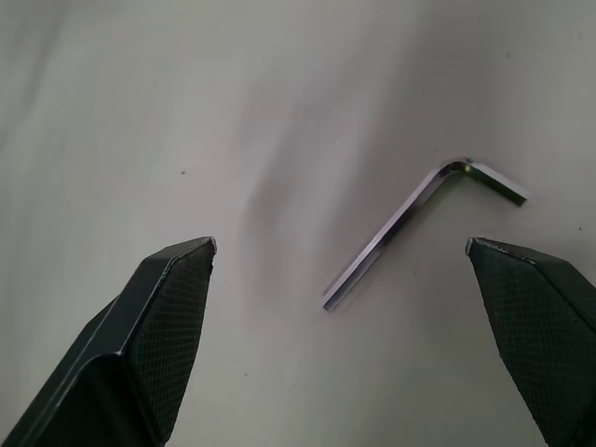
Operator: i need the depth for the loose hex key at (394, 224)
Tell me briefly.
Robot: Maybe 117 mm.
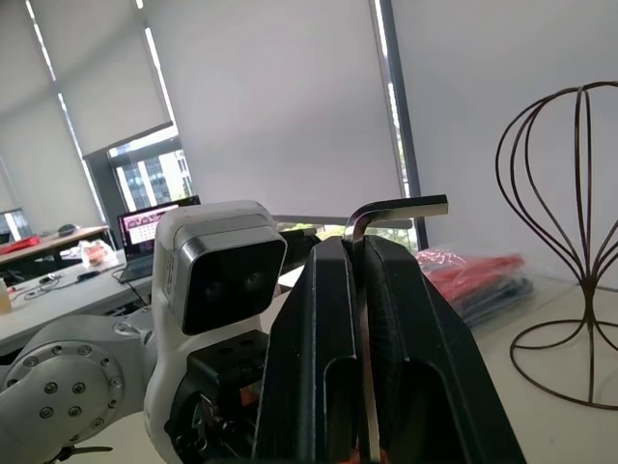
Operator: i need the depth for the loose hex key at (398, 208)
Tell me briefly.
Robot: Maybe 98 mm.
